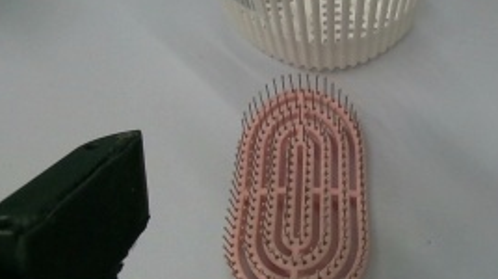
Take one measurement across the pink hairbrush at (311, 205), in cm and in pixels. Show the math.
True size ≈ 7.1 cm
Edge pixels: (231, 205), (365, 205)
Size in pixels = 365 − 231 = 134 px
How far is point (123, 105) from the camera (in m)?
0.27
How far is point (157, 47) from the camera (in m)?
0.29
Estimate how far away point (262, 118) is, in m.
0.24
